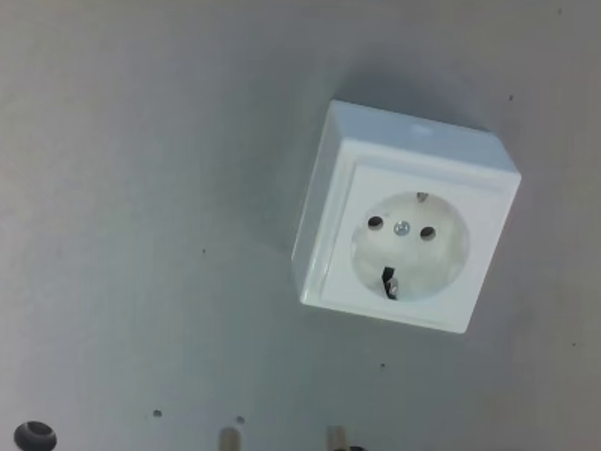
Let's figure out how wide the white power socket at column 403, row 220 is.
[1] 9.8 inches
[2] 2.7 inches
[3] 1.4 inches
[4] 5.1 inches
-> 2
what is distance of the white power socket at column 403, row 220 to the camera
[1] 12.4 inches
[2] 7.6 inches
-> 1
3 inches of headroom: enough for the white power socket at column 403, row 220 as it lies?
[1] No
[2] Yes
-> 2
